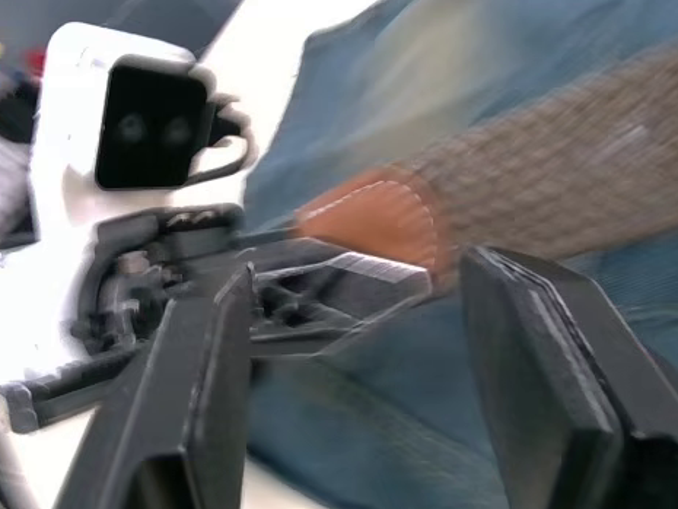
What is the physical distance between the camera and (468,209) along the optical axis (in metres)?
0.14

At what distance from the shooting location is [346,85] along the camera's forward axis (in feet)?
1.30

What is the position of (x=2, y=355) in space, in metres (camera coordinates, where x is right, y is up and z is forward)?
(-0.121, -0.036, 0.200)

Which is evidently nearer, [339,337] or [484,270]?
[484,270]

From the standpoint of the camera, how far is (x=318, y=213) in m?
0.15

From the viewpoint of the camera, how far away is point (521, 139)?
0.14 m

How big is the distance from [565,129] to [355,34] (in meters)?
0.33

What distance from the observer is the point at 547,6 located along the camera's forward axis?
309 millimetres

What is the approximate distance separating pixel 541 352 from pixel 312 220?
93 mm

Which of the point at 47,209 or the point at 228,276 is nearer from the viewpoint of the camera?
the point at 228,276

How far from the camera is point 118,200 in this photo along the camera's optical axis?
189mm

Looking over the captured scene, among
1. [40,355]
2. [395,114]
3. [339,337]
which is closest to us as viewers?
[339,337]

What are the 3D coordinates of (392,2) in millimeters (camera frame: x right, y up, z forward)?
(41, 193, 433)

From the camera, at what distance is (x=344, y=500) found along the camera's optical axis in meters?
0.20

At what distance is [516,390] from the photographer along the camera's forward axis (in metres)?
0.07

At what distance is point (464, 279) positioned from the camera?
10.2 centimetres

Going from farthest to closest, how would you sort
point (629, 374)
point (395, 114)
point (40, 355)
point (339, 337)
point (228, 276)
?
1. point (395, 114)
2. point (40, 355)
3. point (339, 337)
4. point (228, 276)
5. point (629, 374)

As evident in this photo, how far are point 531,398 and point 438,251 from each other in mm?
74

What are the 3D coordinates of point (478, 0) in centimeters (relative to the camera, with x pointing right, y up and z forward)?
(8.9, 16.2, 36.2)

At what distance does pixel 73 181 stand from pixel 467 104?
0.20 meters

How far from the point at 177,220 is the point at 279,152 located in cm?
21.0

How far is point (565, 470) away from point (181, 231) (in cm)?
15.0

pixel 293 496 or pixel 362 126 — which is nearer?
pixel 293 496
